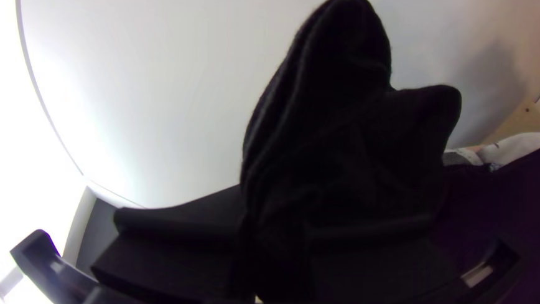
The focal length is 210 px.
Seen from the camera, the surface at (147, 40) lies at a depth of 0.305 meters.
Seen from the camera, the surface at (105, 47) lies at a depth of 0.309 meters.
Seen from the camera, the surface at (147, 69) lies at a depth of 0.358 meters.
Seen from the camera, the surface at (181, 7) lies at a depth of 0.257 meters.
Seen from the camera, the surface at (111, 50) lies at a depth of 0.317 meters.
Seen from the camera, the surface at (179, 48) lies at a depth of 0.319 meters.
